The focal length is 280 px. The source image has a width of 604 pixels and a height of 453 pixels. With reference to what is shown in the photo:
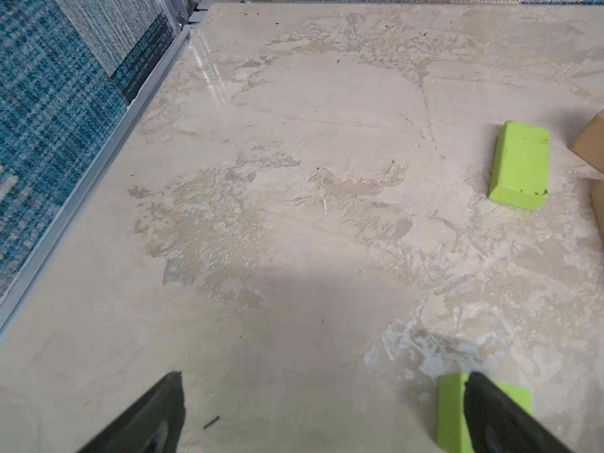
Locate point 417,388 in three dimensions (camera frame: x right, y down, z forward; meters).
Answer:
(0.059, 0.077, 0.142)

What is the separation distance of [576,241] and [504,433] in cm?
15.6

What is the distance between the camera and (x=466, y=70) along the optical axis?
245 millimetres

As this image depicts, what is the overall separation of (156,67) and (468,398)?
41.6cm

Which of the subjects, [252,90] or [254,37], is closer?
[252,90]

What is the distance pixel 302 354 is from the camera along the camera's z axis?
0.520ft

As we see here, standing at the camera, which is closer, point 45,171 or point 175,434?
point 175,434

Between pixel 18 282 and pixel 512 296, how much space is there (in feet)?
1.190

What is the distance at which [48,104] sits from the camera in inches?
11.02

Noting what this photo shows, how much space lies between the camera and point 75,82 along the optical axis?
301mm

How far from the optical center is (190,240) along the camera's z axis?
0.203 meters

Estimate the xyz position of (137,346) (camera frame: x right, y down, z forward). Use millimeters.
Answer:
(-94, 65, 174)

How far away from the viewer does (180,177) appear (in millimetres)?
230

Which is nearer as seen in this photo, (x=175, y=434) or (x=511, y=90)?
(x=175, y=434)

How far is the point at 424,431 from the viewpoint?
13.3 centimetres

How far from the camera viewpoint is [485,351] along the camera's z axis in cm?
14.5

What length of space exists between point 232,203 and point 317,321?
0.102 m
